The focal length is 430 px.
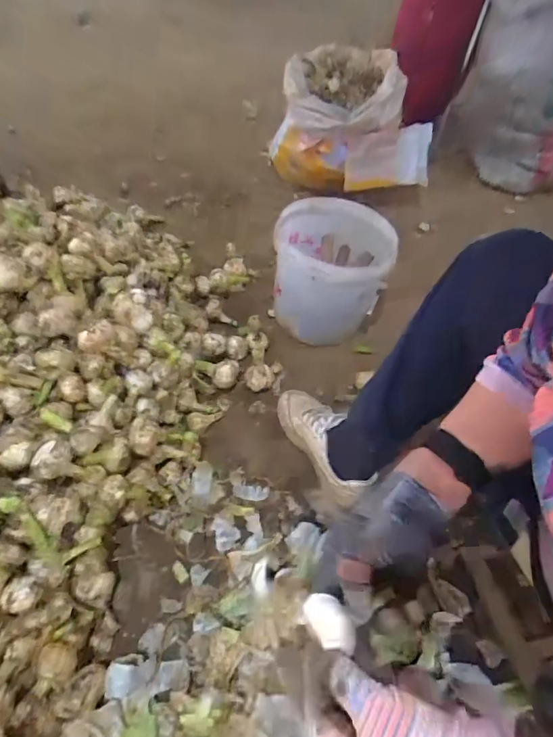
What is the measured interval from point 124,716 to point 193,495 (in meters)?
0.283

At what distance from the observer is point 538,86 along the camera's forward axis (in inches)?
43.61

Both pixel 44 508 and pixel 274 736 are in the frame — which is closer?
pixel 274 736

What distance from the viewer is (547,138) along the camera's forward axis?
1242mm

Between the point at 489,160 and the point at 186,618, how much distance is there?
134.5 cm

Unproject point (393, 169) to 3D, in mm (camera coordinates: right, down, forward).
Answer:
(304, -517, 1111)

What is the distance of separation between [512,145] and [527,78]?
0.170m

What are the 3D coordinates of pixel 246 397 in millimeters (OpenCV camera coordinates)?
(-60, 57, 854)

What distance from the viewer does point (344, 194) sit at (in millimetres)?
1175

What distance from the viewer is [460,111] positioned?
3.995 ft

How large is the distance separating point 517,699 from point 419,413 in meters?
0.376

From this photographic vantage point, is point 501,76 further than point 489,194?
No

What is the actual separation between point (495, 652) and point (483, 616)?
0.043 metres

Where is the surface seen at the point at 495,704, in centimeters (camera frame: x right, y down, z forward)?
(27.5, 42.3, 53.9)

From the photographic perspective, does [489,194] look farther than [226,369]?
Yes

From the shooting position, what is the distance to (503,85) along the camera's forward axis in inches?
45.95

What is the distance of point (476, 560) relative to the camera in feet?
2.159

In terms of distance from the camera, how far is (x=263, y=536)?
2.206 feet

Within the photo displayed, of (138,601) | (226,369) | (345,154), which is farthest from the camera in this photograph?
(345,154)

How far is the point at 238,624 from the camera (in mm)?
579

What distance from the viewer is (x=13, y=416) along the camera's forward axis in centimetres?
61.1

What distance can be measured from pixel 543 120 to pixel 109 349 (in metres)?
1.304

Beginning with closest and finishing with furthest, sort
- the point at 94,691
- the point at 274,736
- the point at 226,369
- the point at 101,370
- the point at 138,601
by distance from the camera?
the point at 274,736 → the point at 94,691 → the point at 138,601 → the point at 101,370 → the point at 226,369
